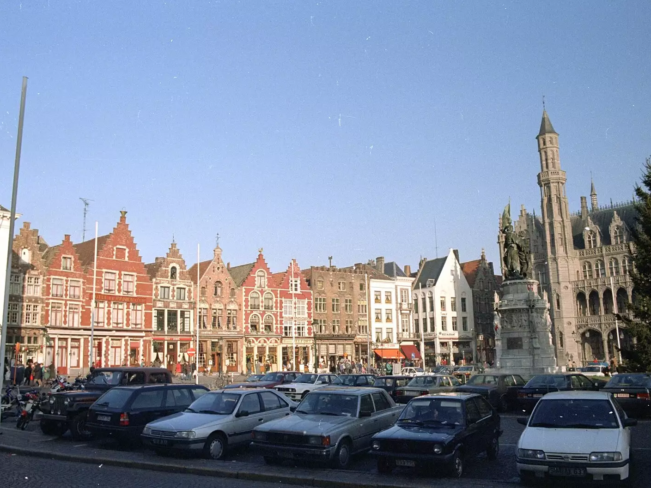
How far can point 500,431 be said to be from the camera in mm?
13737

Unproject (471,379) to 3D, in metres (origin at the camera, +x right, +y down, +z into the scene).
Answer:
(6.01, 5.59, 24.72)

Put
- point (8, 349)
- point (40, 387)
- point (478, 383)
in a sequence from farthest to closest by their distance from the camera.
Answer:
point (8, 349)
point (40, 387)
point (478, 383)

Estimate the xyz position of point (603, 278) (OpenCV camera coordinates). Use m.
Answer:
(35.92, 4.49, 77.77)

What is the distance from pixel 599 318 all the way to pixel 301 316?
38.2 m

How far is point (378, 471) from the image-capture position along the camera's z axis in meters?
11.9

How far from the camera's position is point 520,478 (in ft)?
35.9

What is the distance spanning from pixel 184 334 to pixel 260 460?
46.6 metres

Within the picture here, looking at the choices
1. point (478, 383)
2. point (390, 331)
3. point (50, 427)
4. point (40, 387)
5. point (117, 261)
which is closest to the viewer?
point (50, 427)

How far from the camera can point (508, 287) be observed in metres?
34.9

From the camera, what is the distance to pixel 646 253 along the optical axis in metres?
28.2

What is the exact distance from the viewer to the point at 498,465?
504 inches

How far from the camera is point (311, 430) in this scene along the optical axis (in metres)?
12.2

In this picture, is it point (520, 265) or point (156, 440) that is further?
point (520, 265)

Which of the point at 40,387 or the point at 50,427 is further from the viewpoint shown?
the point at 40,387

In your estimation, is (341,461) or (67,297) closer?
(341,461)

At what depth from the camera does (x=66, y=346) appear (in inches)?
1981

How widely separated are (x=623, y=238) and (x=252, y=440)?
77.3 metres

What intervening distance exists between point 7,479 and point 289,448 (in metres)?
5.44

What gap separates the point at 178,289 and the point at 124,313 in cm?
617

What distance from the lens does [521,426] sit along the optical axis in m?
18.9

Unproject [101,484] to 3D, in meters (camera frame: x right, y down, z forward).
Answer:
(-4.14, 4.46, 10.97)

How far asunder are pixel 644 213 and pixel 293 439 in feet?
78.4
